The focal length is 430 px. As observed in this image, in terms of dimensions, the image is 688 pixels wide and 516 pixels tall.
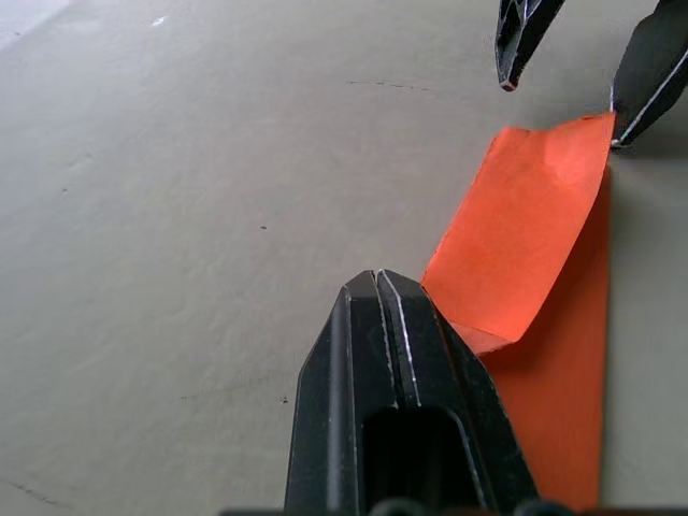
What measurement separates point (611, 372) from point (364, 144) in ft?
0.30

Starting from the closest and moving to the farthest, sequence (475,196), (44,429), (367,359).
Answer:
(367,359), (44,429), (475,196)

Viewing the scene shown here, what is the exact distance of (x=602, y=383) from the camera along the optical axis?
0.309ft

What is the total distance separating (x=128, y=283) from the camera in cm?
10.5

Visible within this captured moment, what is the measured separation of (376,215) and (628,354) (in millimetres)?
70

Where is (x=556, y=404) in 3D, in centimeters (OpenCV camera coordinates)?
(4.6, 3.2, 9.1)

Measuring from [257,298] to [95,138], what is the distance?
0.09 meters

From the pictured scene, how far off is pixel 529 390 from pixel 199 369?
0.07m

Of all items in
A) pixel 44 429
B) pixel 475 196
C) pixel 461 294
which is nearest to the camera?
pixel 44 429

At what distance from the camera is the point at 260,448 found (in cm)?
8.5

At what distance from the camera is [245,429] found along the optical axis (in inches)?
3.42

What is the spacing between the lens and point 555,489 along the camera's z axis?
82 mm

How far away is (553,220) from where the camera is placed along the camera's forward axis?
11.7 centimetres

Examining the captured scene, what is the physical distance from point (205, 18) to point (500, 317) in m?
0.18

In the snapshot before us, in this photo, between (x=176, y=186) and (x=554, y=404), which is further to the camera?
(x=176, y=186)

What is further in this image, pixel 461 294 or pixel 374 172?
pixel 374 172

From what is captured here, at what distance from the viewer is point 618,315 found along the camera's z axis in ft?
0.34

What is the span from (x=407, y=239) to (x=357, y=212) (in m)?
0.02

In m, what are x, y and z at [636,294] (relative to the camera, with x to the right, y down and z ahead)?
(0.075, 0.010, 0.107)

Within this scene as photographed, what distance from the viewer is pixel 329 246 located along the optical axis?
113 millimetres

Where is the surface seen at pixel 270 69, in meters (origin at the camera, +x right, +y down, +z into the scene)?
(-0.028, -0.071, 0.161)

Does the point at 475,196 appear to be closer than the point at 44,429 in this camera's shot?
No

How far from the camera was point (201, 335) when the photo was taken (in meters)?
0.10
